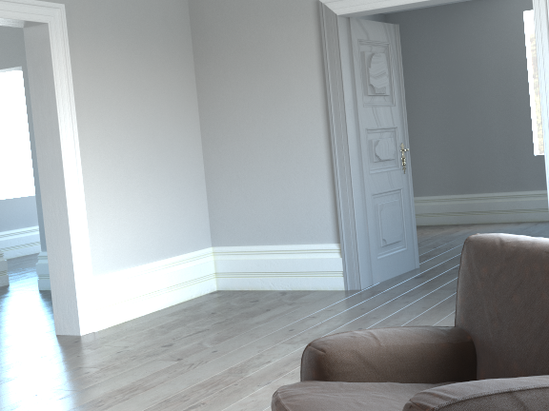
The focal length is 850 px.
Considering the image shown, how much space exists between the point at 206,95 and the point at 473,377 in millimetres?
4736

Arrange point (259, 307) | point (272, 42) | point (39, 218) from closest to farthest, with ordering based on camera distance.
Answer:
point (259, 307)
point (272, 42)
point (39, 218)

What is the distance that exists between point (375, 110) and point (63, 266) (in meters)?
2.61

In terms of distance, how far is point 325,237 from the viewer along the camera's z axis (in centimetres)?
650

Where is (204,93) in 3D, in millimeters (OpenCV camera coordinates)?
(-566, -914, 6940)

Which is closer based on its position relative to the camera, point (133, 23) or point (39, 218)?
point (133, 23)

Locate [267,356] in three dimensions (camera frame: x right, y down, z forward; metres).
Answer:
(-0.04, 0.82, 4.65)

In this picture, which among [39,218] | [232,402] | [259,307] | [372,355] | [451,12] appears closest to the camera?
[372,355]

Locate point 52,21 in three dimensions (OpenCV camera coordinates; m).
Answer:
(-1.44, -1.21, 5.66)

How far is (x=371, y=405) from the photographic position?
2.20 meters

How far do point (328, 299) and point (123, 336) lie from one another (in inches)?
57.9

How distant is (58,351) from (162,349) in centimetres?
71

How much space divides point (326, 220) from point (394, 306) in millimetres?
1109

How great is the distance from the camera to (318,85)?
21.0 feet

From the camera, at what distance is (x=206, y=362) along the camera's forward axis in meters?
4.68

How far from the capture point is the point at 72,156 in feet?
18.9

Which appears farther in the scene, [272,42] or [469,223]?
[469,223]

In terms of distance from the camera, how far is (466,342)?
258 cm

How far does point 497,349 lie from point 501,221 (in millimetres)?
7642

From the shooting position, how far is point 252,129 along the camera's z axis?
674 cm

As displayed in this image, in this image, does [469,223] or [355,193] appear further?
[469,223]

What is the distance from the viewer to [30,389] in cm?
451

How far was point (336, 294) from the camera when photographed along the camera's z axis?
20.6 feet
